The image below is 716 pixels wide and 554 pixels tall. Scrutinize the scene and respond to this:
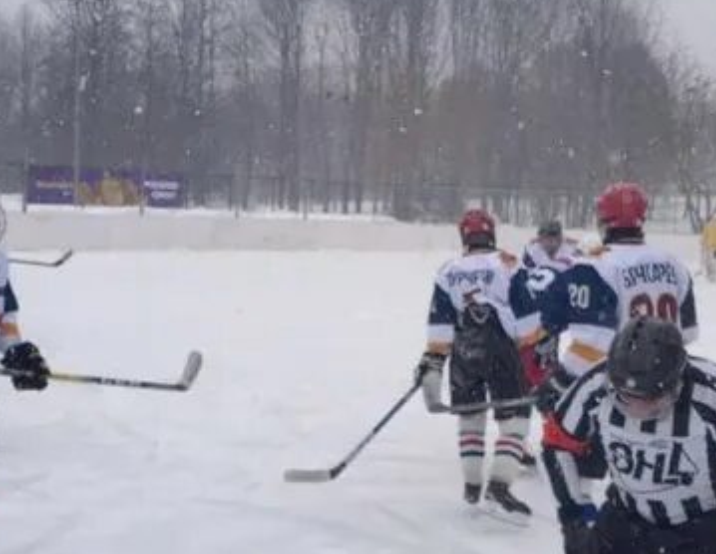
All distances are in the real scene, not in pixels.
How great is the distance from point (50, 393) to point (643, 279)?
221 inches

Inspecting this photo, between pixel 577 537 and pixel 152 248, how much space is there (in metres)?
22.4

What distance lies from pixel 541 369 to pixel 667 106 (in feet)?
128

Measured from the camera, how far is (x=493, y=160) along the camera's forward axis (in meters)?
45.4

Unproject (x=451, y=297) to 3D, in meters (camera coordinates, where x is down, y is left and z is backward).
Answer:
(0.11, -0.50, -6.46)

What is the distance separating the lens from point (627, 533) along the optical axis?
344 cm

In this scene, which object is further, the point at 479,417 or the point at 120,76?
the point at 120,76

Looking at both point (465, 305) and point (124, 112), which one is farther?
point (124, 112)

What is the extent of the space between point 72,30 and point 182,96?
16.2 feet

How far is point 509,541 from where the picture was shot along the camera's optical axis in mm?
5801

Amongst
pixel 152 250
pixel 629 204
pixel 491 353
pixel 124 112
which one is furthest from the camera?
pixel 124 112

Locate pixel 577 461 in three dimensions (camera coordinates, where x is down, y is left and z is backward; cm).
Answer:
(56, -67, -367)

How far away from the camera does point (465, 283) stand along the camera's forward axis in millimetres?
6431

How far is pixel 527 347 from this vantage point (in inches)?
252

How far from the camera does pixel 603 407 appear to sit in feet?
11.3

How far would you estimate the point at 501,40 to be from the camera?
160 feet

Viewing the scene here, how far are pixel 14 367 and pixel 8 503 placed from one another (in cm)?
149

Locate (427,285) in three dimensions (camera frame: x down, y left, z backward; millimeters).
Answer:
(157, -1210, -21058)

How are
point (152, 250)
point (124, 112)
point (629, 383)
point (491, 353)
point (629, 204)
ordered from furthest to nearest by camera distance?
1. point (124, 112)
2. point (152, 250)
3. point (491, 353)
4. point (629, 204)
5. point (629, 383)

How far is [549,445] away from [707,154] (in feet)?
134

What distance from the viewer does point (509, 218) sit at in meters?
40.5

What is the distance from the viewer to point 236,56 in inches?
1892

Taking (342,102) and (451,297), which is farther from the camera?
(342,102)
